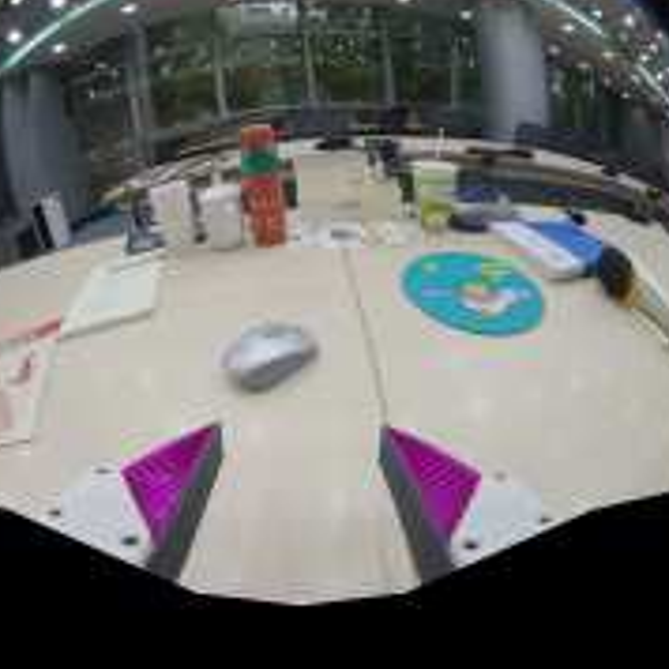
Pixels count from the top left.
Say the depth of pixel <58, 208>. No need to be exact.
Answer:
Roughly 286 centimeters.
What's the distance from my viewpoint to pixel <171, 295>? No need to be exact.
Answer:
Roughly 47 centimeters.
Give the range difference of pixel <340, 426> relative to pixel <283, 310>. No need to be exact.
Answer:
Roughly -14 centimeters.
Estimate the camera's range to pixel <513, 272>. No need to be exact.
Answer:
Roughly 47 centimeters.
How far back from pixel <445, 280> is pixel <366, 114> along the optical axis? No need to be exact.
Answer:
Roughly 395 centimeters.
